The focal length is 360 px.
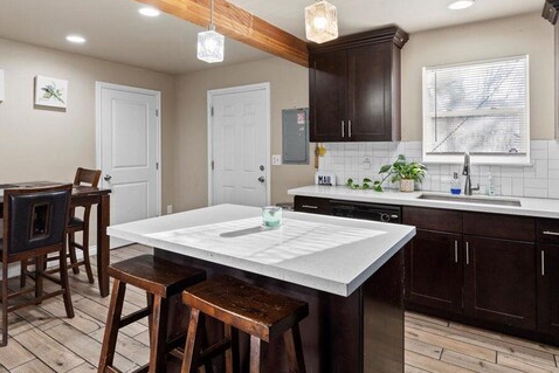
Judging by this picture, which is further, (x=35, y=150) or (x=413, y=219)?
(x=35, y=150)

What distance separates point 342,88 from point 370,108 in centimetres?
36

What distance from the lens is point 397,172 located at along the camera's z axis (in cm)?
338

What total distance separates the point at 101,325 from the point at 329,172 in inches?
98.2

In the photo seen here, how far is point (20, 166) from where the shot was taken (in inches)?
145

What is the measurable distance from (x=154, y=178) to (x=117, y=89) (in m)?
1.31

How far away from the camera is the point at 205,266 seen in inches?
68.7

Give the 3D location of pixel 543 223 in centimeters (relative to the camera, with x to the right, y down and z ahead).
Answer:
(174, 24, 237)

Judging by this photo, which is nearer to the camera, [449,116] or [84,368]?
[84,368]

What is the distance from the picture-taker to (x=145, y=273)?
1621mm

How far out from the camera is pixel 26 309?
3.00 m

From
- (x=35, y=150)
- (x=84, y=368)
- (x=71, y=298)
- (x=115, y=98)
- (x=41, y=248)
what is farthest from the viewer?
(x=115, y=98)

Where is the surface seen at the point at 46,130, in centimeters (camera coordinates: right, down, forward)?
(-255, -62, 385)

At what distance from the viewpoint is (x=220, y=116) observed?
4.78 metres

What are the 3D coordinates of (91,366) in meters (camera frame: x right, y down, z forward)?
(-1.14, 1.09, 2.24)

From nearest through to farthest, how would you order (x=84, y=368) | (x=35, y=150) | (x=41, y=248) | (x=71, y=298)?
(x=84, y=368)
(x=41, y=248)
(x=71, y=298)
(x=35, y=150)

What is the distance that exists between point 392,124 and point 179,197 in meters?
3.41

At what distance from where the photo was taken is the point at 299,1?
2.56 meters

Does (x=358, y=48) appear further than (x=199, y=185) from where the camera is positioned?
No

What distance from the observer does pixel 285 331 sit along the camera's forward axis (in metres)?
1.29

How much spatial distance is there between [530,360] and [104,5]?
3.85 meters

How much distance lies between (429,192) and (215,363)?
2395 millimetres

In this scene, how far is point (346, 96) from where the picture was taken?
3.41 m
